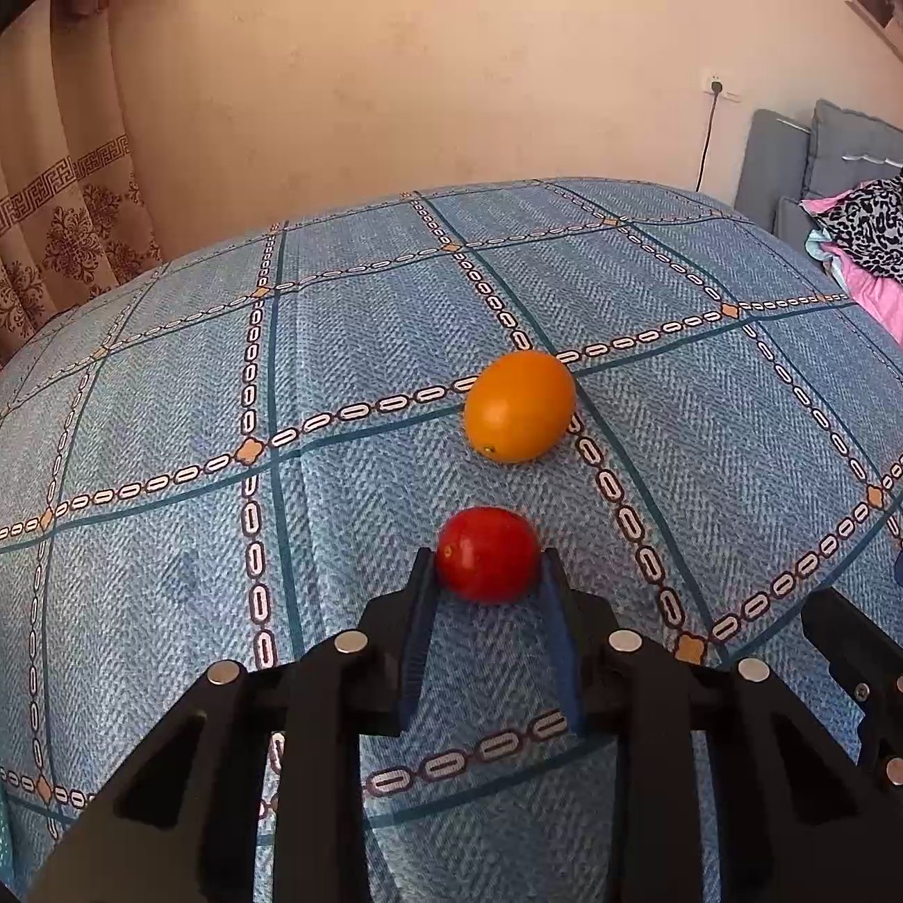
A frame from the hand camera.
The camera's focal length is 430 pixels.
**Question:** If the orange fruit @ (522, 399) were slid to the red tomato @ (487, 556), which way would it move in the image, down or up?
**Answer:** down

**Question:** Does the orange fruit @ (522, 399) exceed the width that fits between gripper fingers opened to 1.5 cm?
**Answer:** Yes.

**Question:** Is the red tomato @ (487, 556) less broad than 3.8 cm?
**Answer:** Yes.

